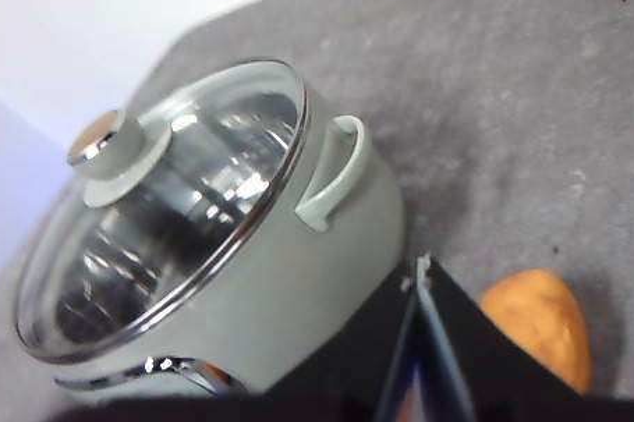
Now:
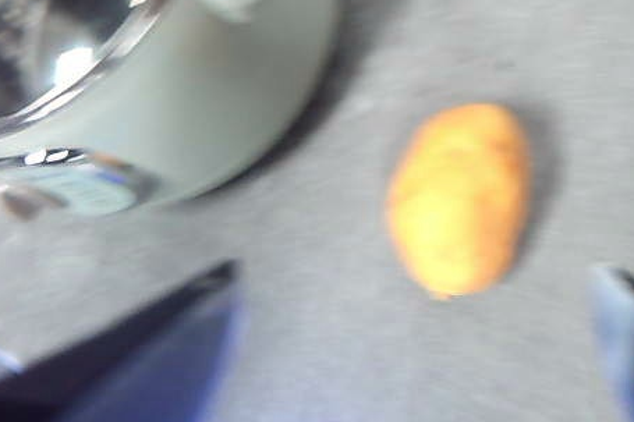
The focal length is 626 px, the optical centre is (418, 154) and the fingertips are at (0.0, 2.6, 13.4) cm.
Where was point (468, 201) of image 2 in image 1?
[529, 349]
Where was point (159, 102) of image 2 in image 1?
[253, 305]
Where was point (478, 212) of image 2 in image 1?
[539, 358]
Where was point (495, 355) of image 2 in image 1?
out of view
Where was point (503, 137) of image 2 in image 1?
[550, 292]
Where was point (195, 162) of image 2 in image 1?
[281, 367]
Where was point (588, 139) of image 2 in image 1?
out of view
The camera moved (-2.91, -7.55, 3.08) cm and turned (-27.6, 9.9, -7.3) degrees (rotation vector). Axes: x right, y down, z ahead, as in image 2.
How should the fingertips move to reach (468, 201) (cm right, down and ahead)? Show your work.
Same point in image 1: (529, 349)
Lens distortion: small
Corrected for the turn = (529, 349) rotated by (27.6, -9.9, 7.3) degrees = (411, 45)
Parallax in y = 45 - 201 = -156 px
Pixels from centre = 45 - 154 = -109 px
Depth = (focal length * move down - pixels from centre * move ahead) / parallax = (626 * (-7.55) - (-109) * 3.08) / (-156) = (-4726.3 - (-335.72)) / (-156) = -4390.58 / (-156) = 28.1 cm
Right of the camera = (x - centre x) * depth / focal length = (468 - 418) * 28.1 / 626 = 2.2 cm
Down from the camera = (y - centre y) * depth / focal length = (201 - 154) * 28.1 / 626 = 2.1 cm
Offset = (right, down, depth) - fingertips = (2.2, 2.1, 28.1) - (0.0, 2.6, 13.4) = (2.2, -0.5, 14.7) cm
Is that point where the fingertips would close? no
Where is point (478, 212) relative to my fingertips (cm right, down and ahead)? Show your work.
Same point in image 1: (539, 358)
Lens distortion: small
Corrected for the turn = (539, 358) rotated by (27.6, -9.9, 7.3) degrees = (419, 54)
Parallax in y = 54 - 212 = -158 px
Pixels from centre = 54 - 154 = -100 px
Depth = (focal length * move down - pixels from centre * move ahead) / parallax = (626 * (-7.55) - (-100) * 3.08) / (-158) = (-4726.3 - (-308)) / (-158) = -4418.3 / (-158) = 28.0 cm
Right of the camera = (x - centre x) * depth / focal length = (478 - 418) * 28.0 / 626 = 2.7 cm
Down from the camera = (y - centre y) * depth / focal length = (212 - 154) * 28.0 / 626 = 2.6 cm
Offset = (right, down, depth) - fingertips = (2.7, 2.6, 28.0) - (0.0, 2.6, 13.4) = (2.7, 0.0, 14.6) cm
Is that point where the fingertips would close? no
